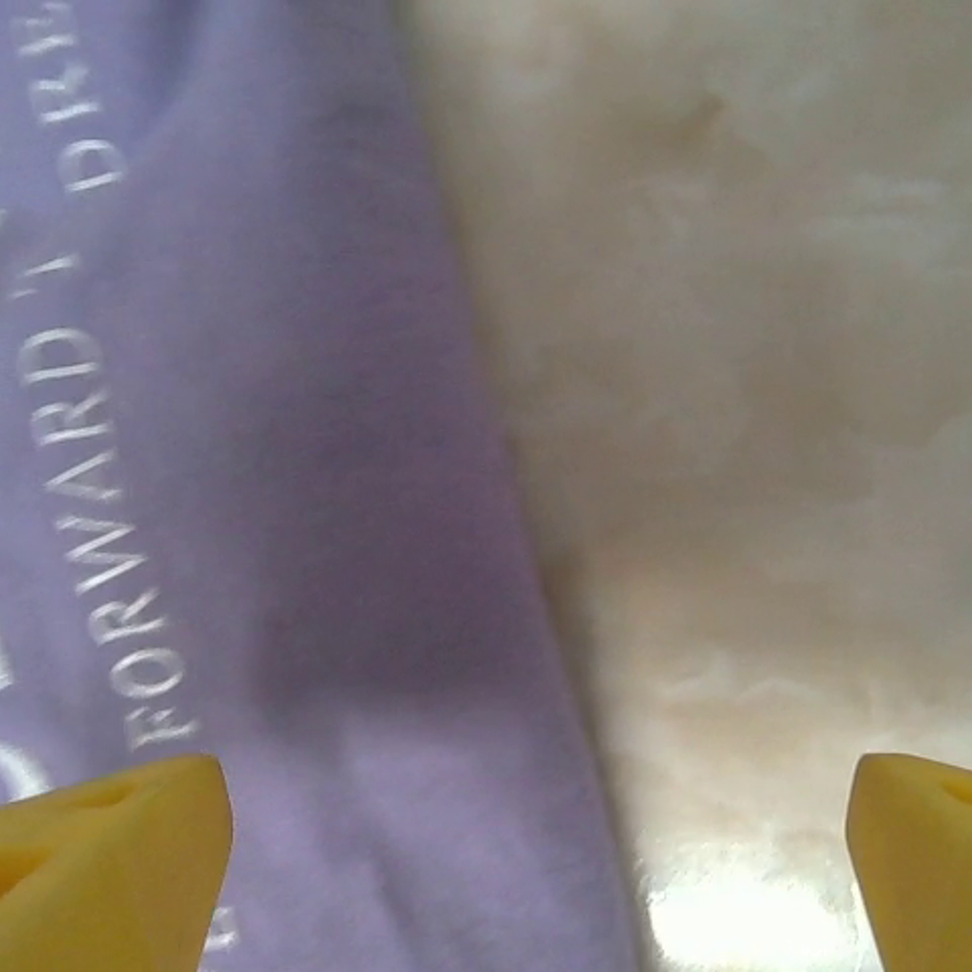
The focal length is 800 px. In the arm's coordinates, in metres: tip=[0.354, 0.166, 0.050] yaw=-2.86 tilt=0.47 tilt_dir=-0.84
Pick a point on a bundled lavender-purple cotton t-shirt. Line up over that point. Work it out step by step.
Bundled lavender-purple cotton t-shirt: pixel (199, 495)
Spot straight below the gripper: (576, 723)
Gap right in the picture ≈ -0.050 m
Gap up in the picture ≈ 0.035 m
Picture right, in the arm's axes = (cos(yaw), sin(yaw)) = (cos(-2.86), sin(-2.86)) = (-0.961, -0.278)
Picture up, in the arm's axes = (-sin(yaw), cos(yaw)) = (0.278, -0.961)
Move = gap right × picture right + gap up × picture up = -0.050 × (-0.961, -0.278) + 0.035 × (0.278, -0.961) = (0.058, -0.020) m
Target = tip + move = (0.354, 0.166) + (0.058, -0.020) = (0.412, 0.146) m
Length of the move = √(0.058² + (-0.020)²) = 0.061 m
Lined up before moving (within 0.02 m)? 0.061 ≥ 0.02, so no
